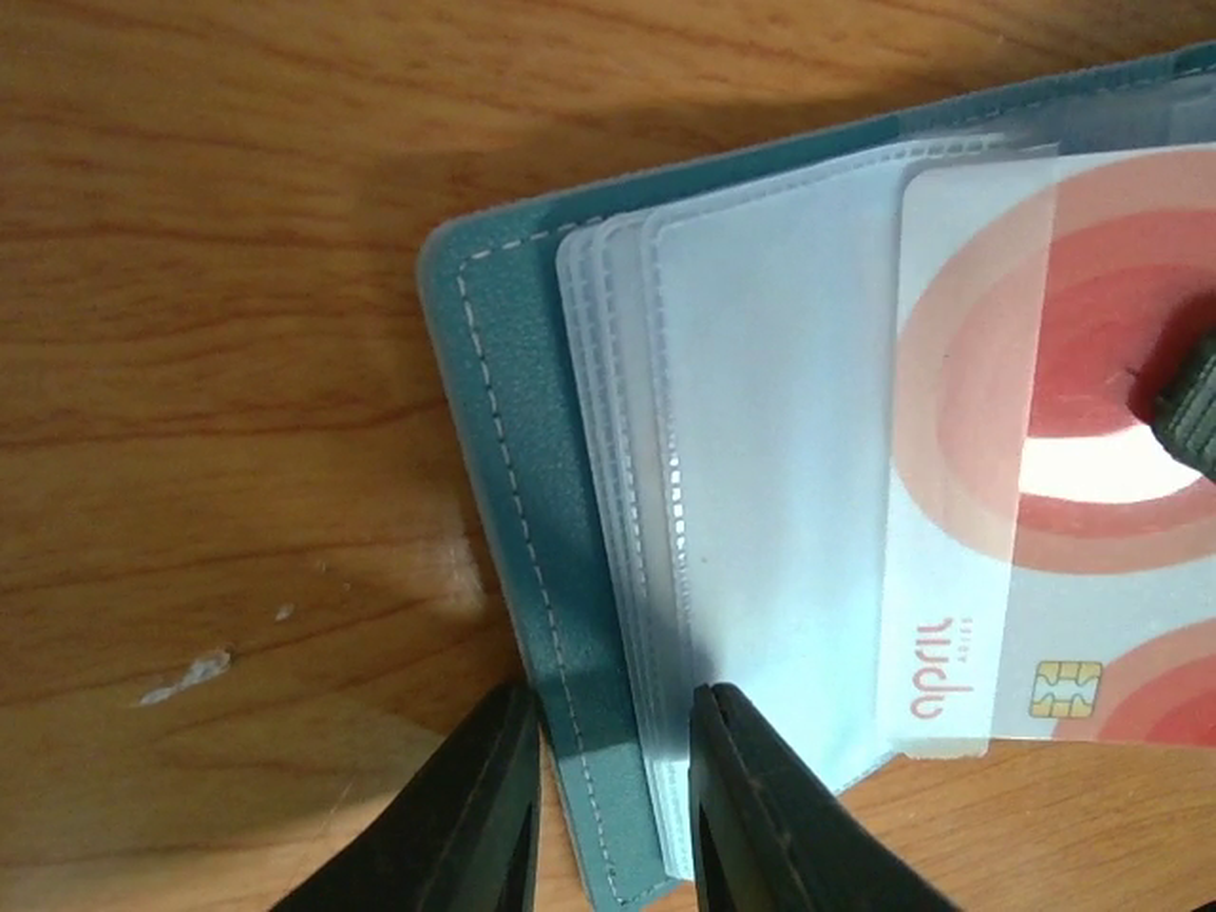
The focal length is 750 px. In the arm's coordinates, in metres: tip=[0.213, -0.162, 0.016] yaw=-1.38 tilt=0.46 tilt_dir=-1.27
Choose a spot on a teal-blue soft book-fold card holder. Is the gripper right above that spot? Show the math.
Teal-blue soft book-fold card holder: pixel (487, 280)
Going straight down, the gripper lands at: (612, 730)
Error right in the image ≈ -0.012 m
Error up in the image ≈ 0.057 m
Image right, in the arm's axes = (cos(yaw), sin(yaw)) = (cos(-1.38), sin(-1.38)) = (0.190, -0.982)
Image up, in the arm's axes = (-sin(yaw), cos(yaw)) = (0.982, 0.190)
Move = error right × image right + error up × image up = -0.012 × (0.190, -0.982) + 0.057 × (0.982, 0.190) = (0.054, 0.023) m
New position = tip + move = (0.213, -0.162) + (0.054, 0.023) = (0.267, -0.139) m
Distance to move = √(0.054² + 0.023²) = 0.059 m
Lined up (within 0.02 m)? 0.059 ≥ 0.02, so no
